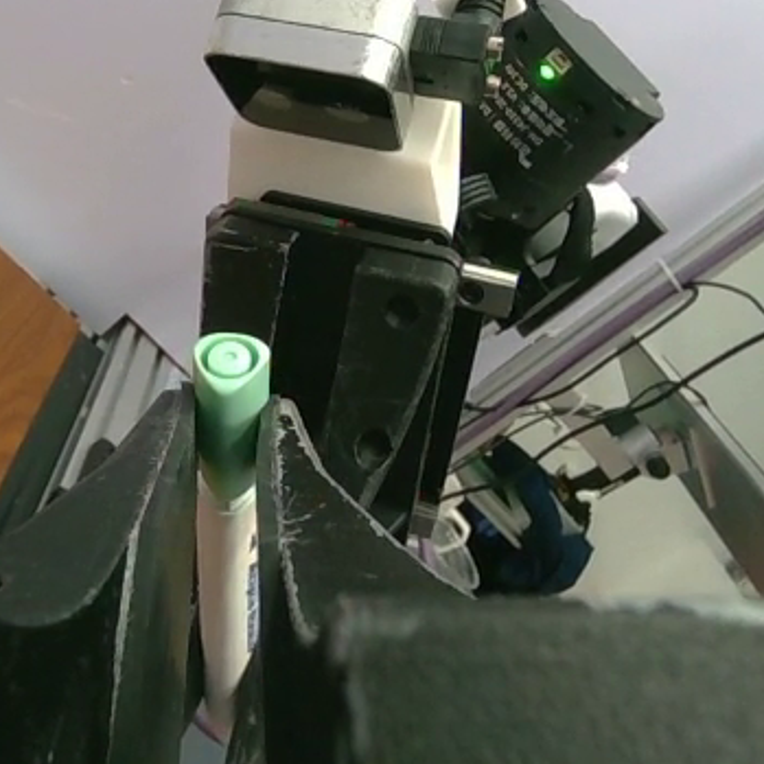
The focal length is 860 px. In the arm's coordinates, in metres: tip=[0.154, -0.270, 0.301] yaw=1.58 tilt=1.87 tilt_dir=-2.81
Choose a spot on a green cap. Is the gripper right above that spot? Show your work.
Green cap: at (228, 364)
Where the gripper would land: left of the image
Error right in the image: about -0.011 m (as if seen from straight overhead; perspective puts the point's pixel right of the landing spot)
Error up in the image: about -0.011 m
Image right, in the arm's axes = (cos(yaw), sin(yaw)) = (cos(1.58), sin(1.58)) = (-0.009, 1.000)
Image up, in the arm's axes = (-sin(yaw), cos(yaw)) = (-1.000, -0.009)
Move = error right * image right + error up * image up = -0.011 * (-0.009, 1.000) + (-0.011) * (-1.000, -0.009) = (0.011, -0.011) m
Target = tip + move = (0.154, -0.270) + (0.011, -0.011) = (0.165, -0.281) m
Distance to move = sqrt(0.011^2 + (-0.011)^2) = 0.016 m
Lined up (within 0.02 m)? 0.016 < 0.02, so yes
